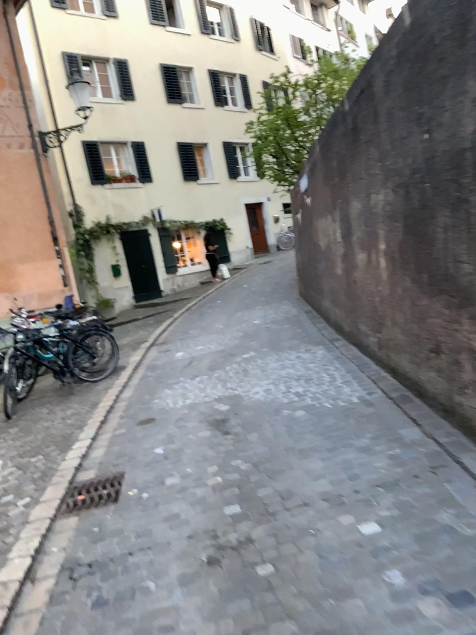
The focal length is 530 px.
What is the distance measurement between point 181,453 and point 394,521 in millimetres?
1791

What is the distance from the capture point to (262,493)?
3.02 metres

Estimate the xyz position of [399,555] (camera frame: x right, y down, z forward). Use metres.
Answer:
(0.69, 1.03, 2.22)

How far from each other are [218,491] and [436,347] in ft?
5.60

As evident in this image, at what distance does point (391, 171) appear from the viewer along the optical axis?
409cm

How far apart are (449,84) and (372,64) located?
1.74 m

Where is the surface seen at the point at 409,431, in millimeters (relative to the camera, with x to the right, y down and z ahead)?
(1110, 780, 3398)

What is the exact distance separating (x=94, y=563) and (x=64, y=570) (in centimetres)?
15

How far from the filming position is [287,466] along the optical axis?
3295 mm

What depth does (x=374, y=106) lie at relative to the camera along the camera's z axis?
4441mm

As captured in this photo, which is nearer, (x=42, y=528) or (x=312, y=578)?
(x=312, y=578)

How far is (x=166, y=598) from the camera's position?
2.30 m

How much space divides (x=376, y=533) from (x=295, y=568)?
1.36ft

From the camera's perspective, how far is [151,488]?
339cm

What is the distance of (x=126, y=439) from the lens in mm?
4422

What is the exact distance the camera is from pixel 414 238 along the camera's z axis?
375 cm

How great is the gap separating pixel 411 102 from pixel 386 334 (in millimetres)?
1973

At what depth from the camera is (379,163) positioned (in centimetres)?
442

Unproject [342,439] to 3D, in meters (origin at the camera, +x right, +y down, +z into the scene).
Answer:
(0.70, 0.86, 3.52)
